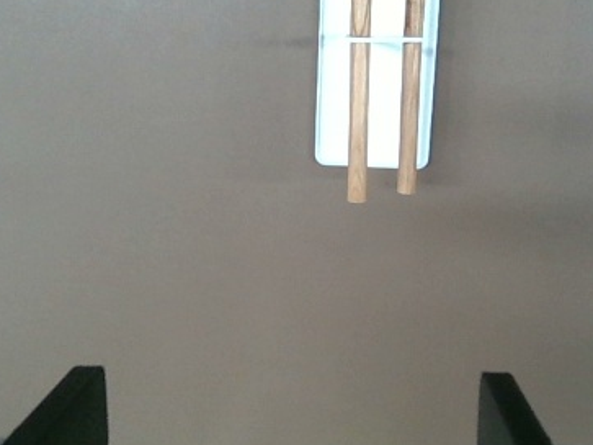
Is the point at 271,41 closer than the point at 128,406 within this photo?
Yes

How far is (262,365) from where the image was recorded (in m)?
0.672

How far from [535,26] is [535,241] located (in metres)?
0.203

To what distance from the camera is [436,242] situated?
613 mm

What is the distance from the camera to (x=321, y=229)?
0.621m

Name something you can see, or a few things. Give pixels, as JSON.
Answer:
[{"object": "rack", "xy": [340, 97]}]

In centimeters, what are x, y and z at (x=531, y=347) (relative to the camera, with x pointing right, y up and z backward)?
(23.7, -12.6, -63.6)

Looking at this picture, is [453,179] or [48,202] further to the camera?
[48,202]

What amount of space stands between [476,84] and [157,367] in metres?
0.431

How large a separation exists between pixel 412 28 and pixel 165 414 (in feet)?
1.572

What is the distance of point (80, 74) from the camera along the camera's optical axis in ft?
1.965

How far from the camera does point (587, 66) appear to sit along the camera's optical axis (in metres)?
0.548

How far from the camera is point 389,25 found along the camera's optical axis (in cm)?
55.1

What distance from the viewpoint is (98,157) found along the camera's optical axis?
24.49 inches

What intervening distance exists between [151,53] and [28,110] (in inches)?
5.30

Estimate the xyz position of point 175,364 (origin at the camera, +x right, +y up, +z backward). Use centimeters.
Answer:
(-12.5, -14.6, -68.1)

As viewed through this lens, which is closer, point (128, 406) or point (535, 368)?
point (535, 368)

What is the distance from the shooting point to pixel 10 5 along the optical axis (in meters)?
0.586
